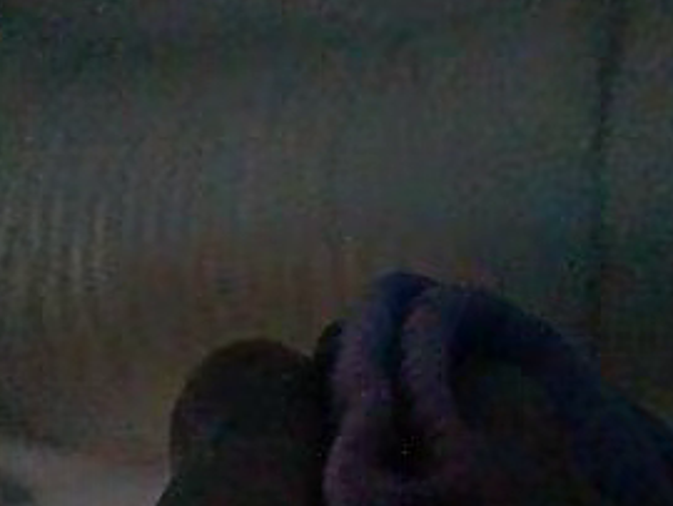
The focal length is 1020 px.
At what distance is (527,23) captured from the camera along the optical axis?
0.621 m

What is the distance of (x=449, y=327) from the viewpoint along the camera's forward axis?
8.1cm

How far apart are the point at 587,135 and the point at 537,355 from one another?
1.572 feet

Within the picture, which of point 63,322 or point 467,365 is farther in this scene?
point 63,322

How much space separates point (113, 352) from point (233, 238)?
0.126 m

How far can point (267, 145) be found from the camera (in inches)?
23.45

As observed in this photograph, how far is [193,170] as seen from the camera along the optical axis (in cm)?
60.4

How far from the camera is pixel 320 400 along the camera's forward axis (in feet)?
0.258

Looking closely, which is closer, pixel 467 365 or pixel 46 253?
pixel 467 365

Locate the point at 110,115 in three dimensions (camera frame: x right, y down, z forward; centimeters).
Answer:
(-14.4, -8.7, 65.2)

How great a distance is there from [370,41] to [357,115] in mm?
74

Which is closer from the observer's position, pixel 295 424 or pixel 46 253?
pixel 295 424

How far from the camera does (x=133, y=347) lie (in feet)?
2.095

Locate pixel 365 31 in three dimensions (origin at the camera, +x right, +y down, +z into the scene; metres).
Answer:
(0.017, -0.138, 0.650)

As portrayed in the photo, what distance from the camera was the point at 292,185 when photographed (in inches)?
22.85

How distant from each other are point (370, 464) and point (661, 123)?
50.9cm

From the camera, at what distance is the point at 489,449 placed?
67 mm

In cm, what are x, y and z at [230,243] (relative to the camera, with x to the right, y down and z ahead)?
(-6.1, -0.5, 58.6)

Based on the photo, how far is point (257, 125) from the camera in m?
0.606

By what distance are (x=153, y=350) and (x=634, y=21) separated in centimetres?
34.9

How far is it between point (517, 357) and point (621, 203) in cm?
46.0
